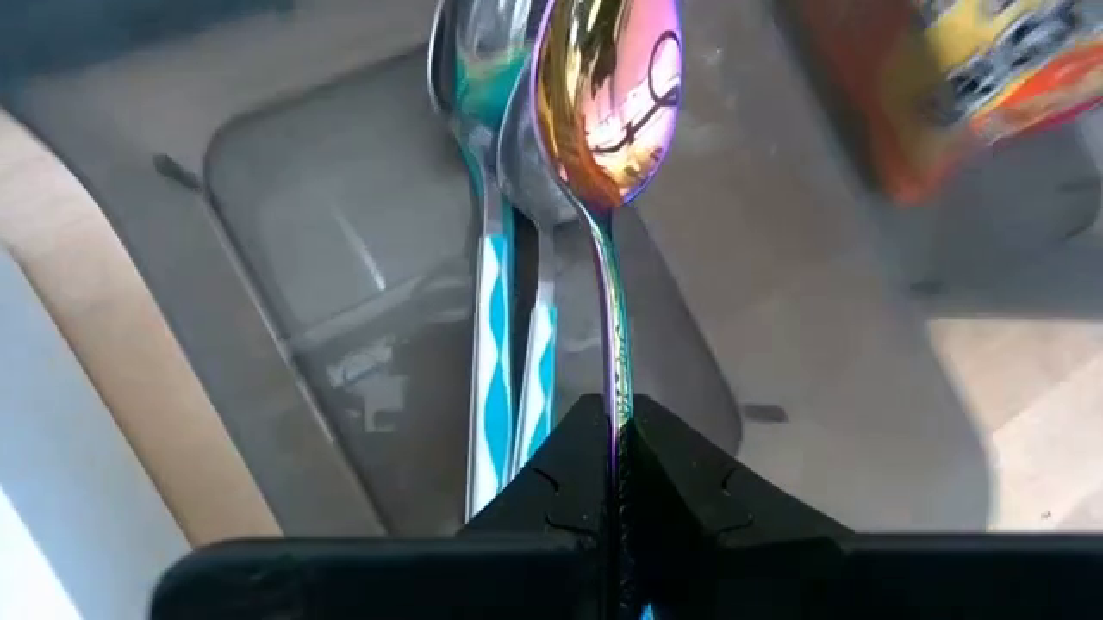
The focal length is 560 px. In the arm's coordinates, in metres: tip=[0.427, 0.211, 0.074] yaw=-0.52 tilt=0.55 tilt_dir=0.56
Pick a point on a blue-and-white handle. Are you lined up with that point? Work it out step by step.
Blue-and-white handle: pixel (492, 328)
Where the gripper would land: (545, 405)
Error right in the picture ≈ -0.015 m
Error up in the picture ≈ 0.022 m
Picture right, in the arm's axes = (cos(yaw), sin(yaw)) = (cos(-0.52), sin(-0.52)) = (0.868, -0.497)
Picture up, in the arm's axes = (-sin(yaw), cos(yaw)) = (0.497, 0.868)
Move = error right × picture right + error up × picture up = -0.015 × (0.868, -0.497) + 0.022 × (0.497, 0.868) = (-0.002, 0.027) m
Target = tip + move = (0.427, 0.211) + (-0.002, 0.027) = (0.425, 0.238) m
Distance to move = √((-0.002)² + 0.027²) = 0.027 m
Lined up (within 0.02 m)? 0.027 ≥ 0.02, so no
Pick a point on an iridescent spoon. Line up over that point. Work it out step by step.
Iridescent spoon: pixel (604, 104)
Where the gripper would land: (545, 405)
Error right in the picture ≈ -0.003 m
Error up in the picture ≈ 0.061 m
Picture right, in the arm's axes = (cos(yaw), sin(yaw)) = (cos(-0.52), sin(-0.52)) = (0.868, -0.497)
Picture up, in the arm's axes = (-sin(yaw), cos(yaw)) = (0.497, 0.868)
Move = error right × picture right + error up × picture up = -0.003 × (0.868, -0.497) + 0.061 × (0.497, 0.868) = (0.028, 0.054) m
Target = tip + move = (0.427, 0.211) + (0.028, 0.054) = (0.455, 0.265) m
Distance to move = √(0.028² + 0.054²) = 0.061 m
Lined up already (within 0.02 m)? 0.061 ≥ 0.02, so no
